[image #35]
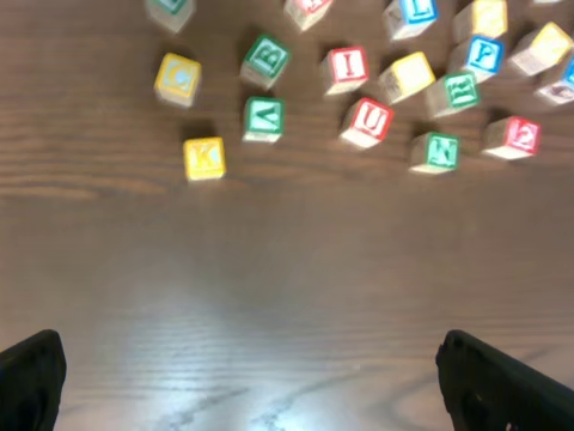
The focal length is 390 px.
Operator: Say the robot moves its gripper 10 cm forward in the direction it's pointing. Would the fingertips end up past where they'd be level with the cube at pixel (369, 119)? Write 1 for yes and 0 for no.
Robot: 0
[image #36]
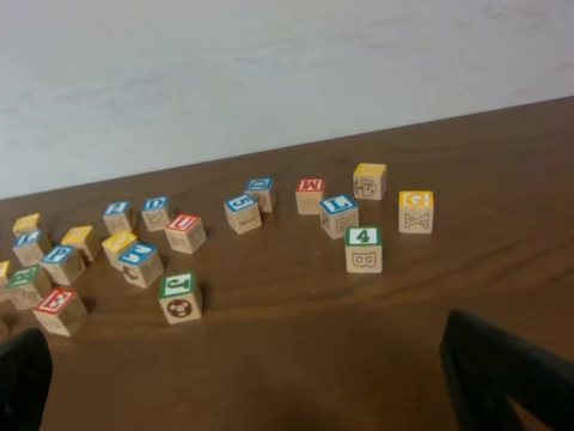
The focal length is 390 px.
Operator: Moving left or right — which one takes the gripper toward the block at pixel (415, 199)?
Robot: right
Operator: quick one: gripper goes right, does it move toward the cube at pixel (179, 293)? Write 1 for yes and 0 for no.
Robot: 0
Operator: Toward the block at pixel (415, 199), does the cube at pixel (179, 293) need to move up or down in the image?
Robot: up
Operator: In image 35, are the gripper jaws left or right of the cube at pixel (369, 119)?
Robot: left
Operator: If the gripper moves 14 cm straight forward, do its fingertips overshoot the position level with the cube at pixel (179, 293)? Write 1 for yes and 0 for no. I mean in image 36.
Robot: 0
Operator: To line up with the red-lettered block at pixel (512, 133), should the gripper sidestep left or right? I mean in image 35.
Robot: right
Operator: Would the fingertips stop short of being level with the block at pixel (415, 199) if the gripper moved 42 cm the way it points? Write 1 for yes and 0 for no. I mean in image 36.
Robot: 0
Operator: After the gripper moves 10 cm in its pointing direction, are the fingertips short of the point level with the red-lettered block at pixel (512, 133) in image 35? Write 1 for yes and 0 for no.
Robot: 1
